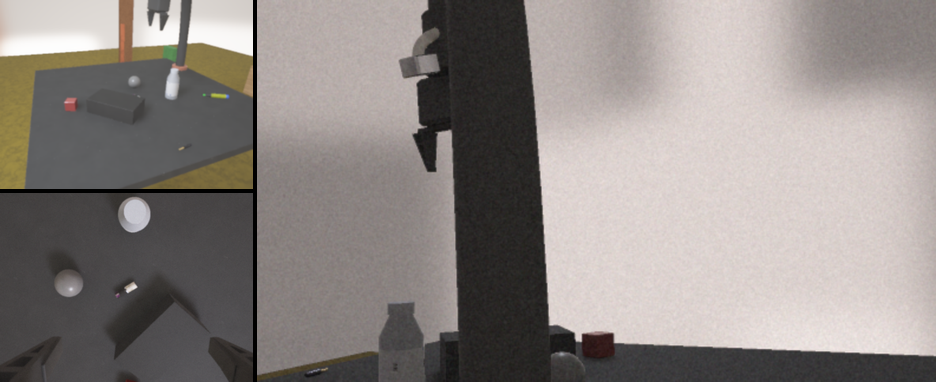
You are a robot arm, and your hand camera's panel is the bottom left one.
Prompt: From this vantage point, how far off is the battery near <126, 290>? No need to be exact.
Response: 390 mm

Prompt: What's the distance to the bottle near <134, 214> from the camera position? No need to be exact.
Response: 244 mm

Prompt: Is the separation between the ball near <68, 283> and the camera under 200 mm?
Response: no

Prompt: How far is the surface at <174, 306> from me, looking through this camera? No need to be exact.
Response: 355 mm

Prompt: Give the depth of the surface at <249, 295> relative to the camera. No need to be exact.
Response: 405 mm

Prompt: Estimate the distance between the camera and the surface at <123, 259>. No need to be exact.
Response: 385 mm

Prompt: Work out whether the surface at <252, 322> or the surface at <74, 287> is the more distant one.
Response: the surface at <252, 322>

